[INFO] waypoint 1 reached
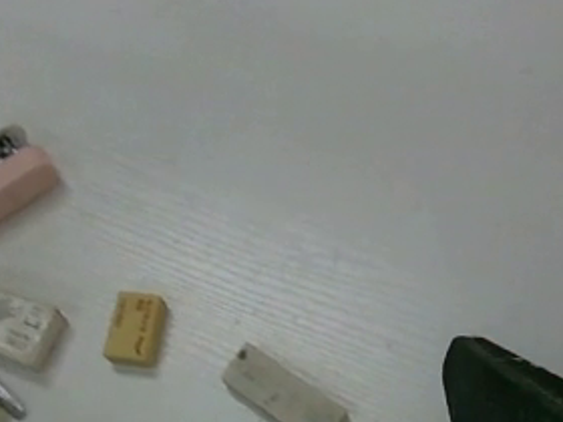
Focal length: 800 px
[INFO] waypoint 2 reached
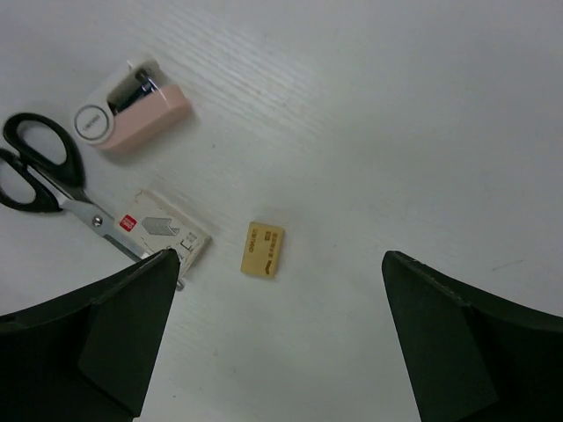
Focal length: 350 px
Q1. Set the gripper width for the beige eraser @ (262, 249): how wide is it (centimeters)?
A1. 2.1

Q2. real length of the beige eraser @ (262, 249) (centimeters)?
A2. 3.3

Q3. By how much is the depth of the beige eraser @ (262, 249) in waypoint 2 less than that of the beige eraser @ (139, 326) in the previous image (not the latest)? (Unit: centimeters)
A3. 15.0

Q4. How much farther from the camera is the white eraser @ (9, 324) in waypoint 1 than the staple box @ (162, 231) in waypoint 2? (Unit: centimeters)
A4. 16.2

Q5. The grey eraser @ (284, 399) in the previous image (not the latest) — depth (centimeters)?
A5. 33.8

